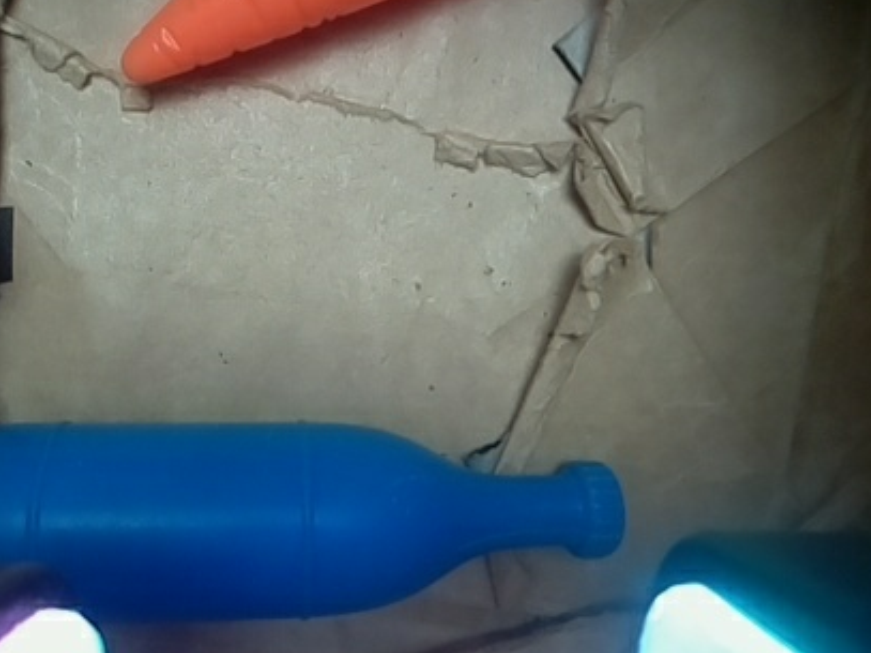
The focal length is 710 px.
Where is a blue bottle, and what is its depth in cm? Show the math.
Pixel: (165, 523)
Edges: (287, 427), (287, 615)
Apparent size = 615 − 427 = 188 px
Physical size ≈ 3.0 cm
Depth = focal length × physical size ÷ apparent size = 710 × 3.0 ÷ 188 = 11.3 cm
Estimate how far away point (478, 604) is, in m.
0.137
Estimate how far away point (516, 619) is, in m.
0.139
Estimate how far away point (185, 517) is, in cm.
10.6
